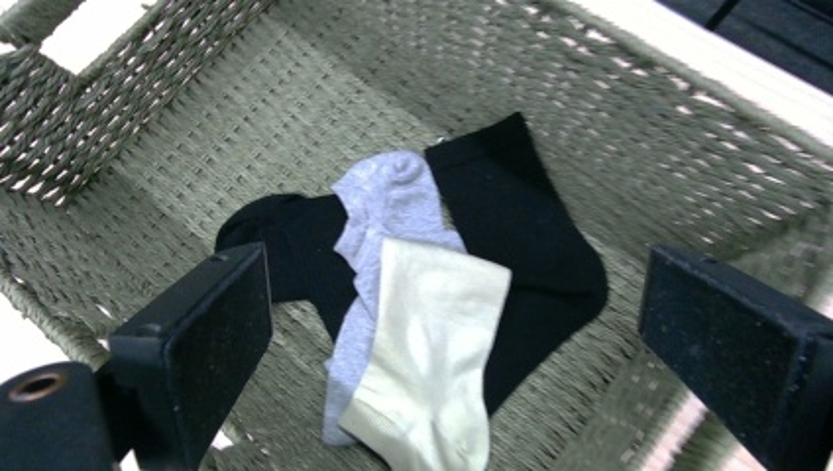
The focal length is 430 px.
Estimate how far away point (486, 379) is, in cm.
26.3
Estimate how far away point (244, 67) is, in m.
0.33
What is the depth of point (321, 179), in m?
0.31
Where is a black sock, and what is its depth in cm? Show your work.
Location: (519, 232)
Edge pixels: (494, 127), (549, 354)
Size in pixels = sqrt((549 - 494)^2 + (354 - 127)^2) = 234 px
Real size: about 15.5 cm
Depth = focal length * real size / size in pixels = 430 * 15.5 / 234 = 28.5 cm
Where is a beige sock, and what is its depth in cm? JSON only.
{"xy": [415, 415], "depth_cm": 24.6}
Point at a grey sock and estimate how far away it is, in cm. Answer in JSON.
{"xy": [386, 191], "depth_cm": 27.9}
